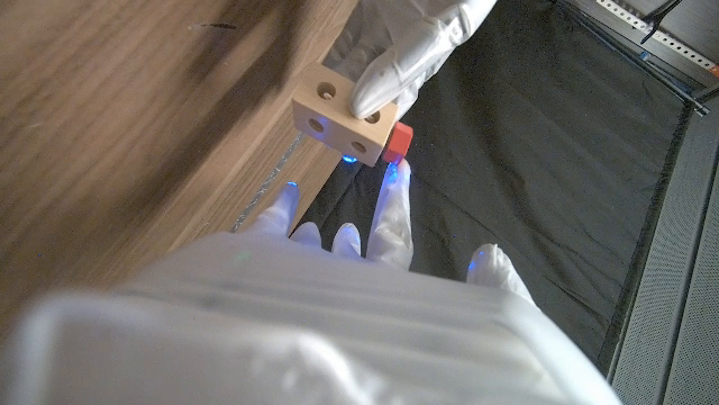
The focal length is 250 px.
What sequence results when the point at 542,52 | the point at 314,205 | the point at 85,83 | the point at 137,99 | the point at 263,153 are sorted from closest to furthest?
the point at 85,83, the point at 137,99, the point at 263,153, the point at 314,205, the point at 542,52

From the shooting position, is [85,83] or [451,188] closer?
[85,83]

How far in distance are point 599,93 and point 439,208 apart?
0.675 m

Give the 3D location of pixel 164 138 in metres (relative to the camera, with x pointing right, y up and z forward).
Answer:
(-0.144, 0.048, 0.180)

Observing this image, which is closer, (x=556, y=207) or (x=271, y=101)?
(x=271, y=101)

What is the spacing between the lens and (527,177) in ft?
2.306

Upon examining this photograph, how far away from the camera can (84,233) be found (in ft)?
0.539

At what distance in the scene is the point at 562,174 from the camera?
72.0 centimetres

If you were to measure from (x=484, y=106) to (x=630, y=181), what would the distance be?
488 mm

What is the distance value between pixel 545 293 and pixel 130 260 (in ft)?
2.617

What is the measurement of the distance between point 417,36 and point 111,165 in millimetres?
198

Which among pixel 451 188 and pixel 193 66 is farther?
pixel 451 188

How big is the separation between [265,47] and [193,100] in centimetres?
7.8

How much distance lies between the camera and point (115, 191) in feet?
0.550

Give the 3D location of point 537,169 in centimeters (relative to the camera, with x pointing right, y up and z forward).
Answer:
(49.6, 11.1, 71.3)

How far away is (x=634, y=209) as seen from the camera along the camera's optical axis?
72.8 cm

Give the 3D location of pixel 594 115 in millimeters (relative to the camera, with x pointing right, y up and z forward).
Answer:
(725, 278, 784)

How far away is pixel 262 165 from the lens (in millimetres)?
319

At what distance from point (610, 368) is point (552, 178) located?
0.457 meters

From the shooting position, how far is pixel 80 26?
114mm

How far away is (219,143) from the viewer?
232 mm

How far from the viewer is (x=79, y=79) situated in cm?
12.3

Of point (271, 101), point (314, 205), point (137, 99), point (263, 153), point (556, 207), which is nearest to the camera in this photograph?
point (137, 99)
